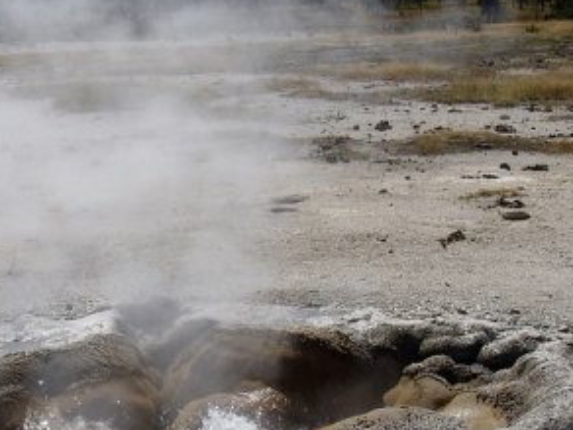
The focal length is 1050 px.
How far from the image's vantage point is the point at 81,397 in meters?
9.07

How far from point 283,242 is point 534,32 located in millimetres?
45773

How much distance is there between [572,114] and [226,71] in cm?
1551

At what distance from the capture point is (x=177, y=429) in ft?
29.1

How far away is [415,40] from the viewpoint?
168 feet

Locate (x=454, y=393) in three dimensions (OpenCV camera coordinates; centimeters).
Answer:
(143, 152, 901)

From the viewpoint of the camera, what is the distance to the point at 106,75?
36.7 meters

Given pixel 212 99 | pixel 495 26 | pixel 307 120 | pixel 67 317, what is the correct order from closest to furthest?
pixel 67 317 < pixel 307 120 < pixel 212 99 < pixel 495 26

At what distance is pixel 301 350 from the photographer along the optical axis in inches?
385

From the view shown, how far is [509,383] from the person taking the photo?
8.77m

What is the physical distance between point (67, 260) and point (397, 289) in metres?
4.13

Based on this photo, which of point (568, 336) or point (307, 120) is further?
point (307, 120)

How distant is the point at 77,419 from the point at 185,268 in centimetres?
358

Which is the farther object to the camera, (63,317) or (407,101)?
(407,101)

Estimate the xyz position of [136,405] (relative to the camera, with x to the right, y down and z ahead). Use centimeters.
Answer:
(-131, 166, 915)

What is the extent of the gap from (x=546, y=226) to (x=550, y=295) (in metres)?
3.30

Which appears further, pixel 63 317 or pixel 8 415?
pixel 63 317

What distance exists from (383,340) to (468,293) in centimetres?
157

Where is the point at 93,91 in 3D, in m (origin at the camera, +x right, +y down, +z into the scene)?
(-5.84, -3.74, 31.48)

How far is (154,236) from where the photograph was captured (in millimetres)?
13742

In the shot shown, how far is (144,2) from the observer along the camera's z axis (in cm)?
4146

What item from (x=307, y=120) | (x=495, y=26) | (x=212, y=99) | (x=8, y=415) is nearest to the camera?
(x=8, y=415)

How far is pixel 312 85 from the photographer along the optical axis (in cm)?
3256
